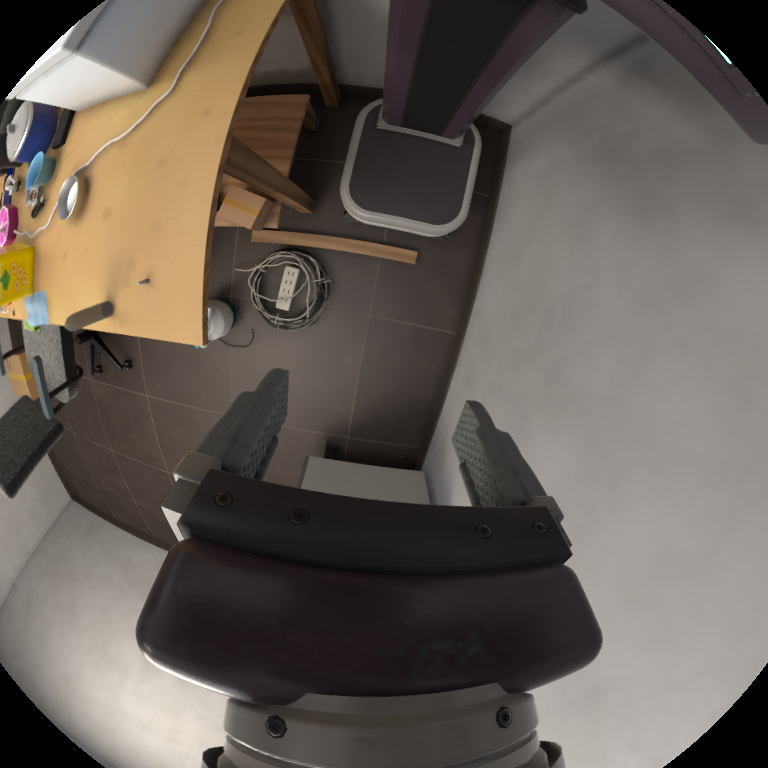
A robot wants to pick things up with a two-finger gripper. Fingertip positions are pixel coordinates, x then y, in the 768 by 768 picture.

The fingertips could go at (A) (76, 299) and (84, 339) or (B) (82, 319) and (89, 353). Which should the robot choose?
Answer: A

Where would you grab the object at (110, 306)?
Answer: [[78, 302], [83, 337]]

